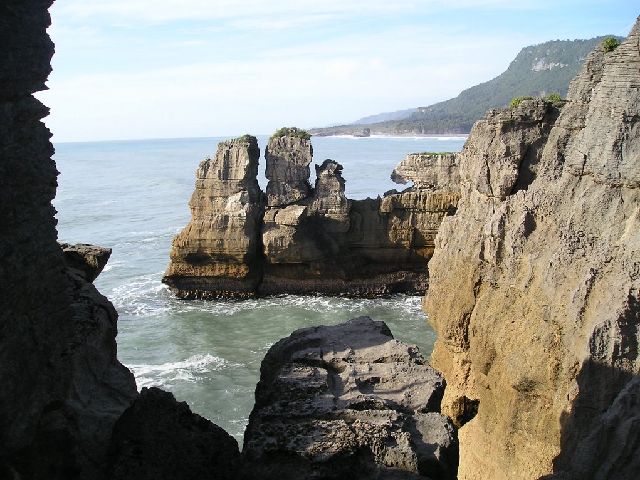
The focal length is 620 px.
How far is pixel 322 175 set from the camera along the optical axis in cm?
3003

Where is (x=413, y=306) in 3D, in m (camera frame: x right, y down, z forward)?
(4.10, 2.93, 27.25)

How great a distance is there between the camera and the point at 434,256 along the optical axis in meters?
14.9

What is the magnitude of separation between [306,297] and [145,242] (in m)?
16.0

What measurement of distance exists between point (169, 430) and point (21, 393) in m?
1.74

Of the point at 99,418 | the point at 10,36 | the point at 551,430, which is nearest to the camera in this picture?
the point at 10,36

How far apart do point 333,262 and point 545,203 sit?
61.5 ft

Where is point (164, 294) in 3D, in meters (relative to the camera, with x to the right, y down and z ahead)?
(-7.46, 2.63, 29.73)

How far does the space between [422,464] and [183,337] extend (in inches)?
721

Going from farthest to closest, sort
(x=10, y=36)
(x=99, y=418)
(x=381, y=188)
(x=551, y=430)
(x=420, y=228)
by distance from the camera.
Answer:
(x=381, y=188) → (x=420, y=228) → (x=551, y=430) → (x=99, y=418) → (x=10, y=36)

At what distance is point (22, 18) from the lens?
629 cm

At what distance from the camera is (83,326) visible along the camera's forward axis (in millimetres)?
8584

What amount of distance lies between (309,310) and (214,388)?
8.86 metres

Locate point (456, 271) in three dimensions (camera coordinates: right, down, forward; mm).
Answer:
(2950, 683, 13384)

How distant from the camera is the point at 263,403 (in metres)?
8.66

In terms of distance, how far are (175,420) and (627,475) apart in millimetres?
5045

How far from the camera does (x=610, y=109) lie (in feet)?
33.0

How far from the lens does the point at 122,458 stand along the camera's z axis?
6905 mm

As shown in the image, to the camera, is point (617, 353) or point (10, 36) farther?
point (617, 353)

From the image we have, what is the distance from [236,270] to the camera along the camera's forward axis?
2881 cm

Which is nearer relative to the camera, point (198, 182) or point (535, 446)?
point (535, 446)

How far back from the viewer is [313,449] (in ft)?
23.1

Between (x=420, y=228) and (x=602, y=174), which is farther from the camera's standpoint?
(x=420, y=228)
